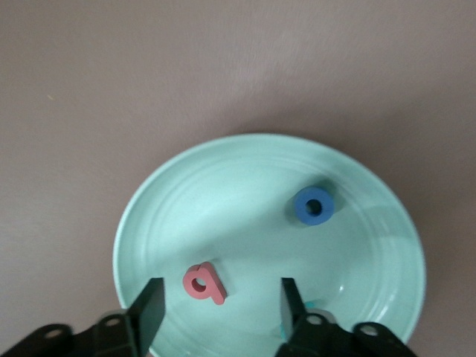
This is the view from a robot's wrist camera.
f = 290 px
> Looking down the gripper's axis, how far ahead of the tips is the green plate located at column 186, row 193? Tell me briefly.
30 mm.
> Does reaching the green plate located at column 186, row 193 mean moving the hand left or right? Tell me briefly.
I'm going with left.
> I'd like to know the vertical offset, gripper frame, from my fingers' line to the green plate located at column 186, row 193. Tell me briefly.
That's 52 mm up, gripper frame.
